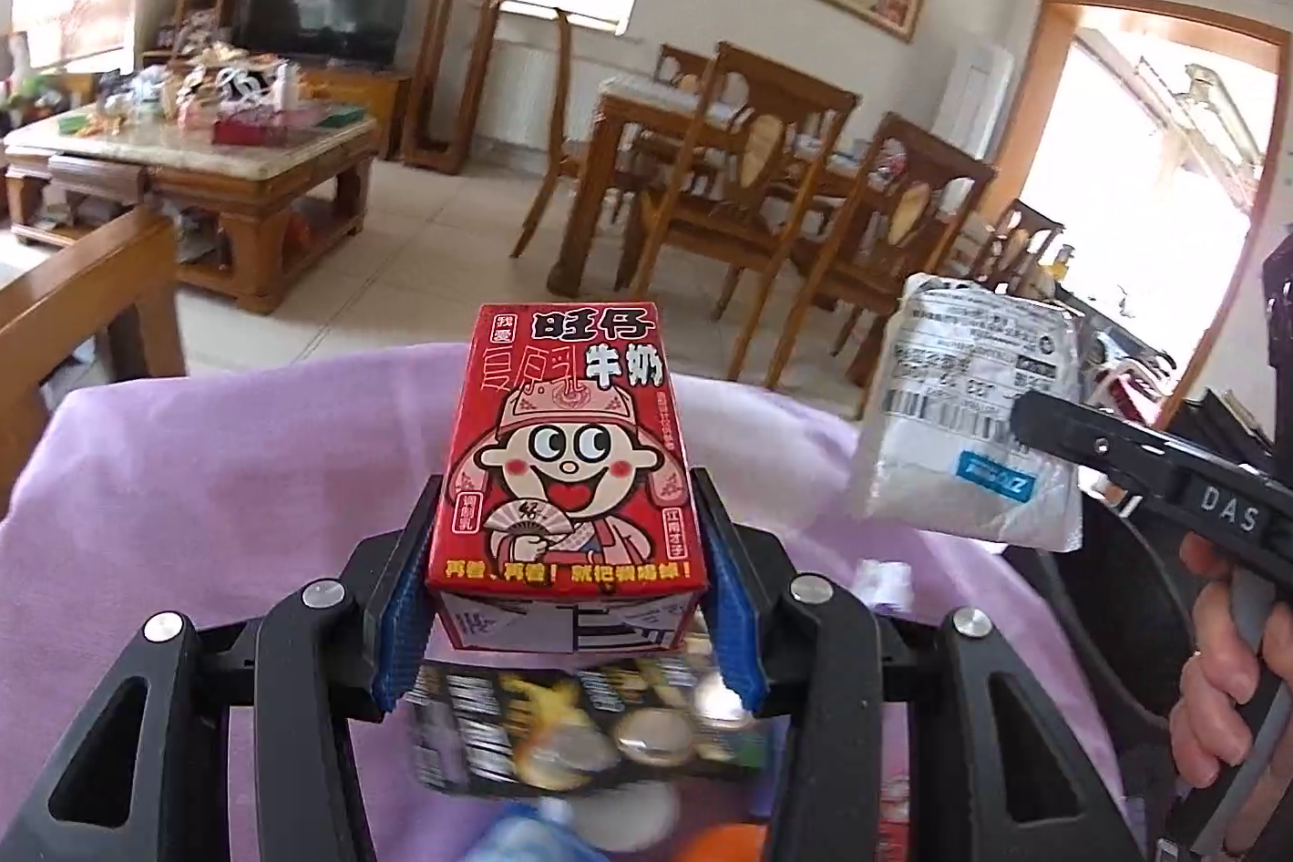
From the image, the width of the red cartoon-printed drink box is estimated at 0.046 m.
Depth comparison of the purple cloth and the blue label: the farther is the purple cloth.
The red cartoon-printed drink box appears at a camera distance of 0.092 m.
